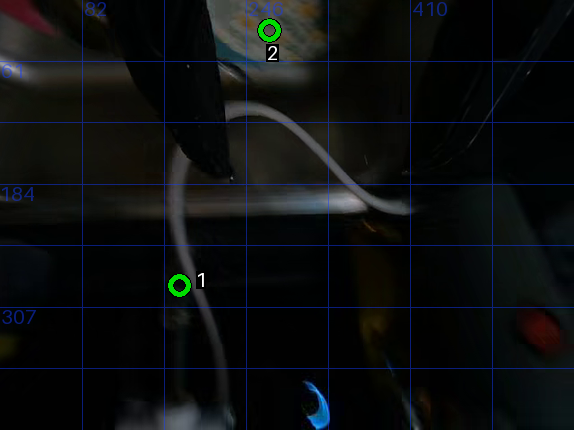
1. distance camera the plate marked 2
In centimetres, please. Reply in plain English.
About 40.8 cm.
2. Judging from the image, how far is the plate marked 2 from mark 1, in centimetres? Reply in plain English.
Somewhere around 31.6 cm.
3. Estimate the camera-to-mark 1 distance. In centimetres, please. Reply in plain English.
Maybe 42.7 cm.
